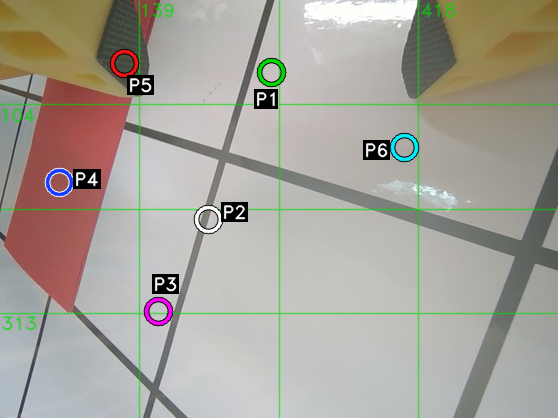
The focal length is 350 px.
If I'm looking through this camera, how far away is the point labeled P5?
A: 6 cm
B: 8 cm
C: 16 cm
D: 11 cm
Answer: B
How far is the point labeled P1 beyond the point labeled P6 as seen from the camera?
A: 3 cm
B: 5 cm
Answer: A
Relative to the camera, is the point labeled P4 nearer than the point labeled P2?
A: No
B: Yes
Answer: A
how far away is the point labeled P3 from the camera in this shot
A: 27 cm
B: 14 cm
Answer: B
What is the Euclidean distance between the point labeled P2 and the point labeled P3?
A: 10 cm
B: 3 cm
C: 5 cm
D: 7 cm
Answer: C
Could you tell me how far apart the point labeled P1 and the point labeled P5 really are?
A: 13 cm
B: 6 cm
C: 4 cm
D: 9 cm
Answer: B
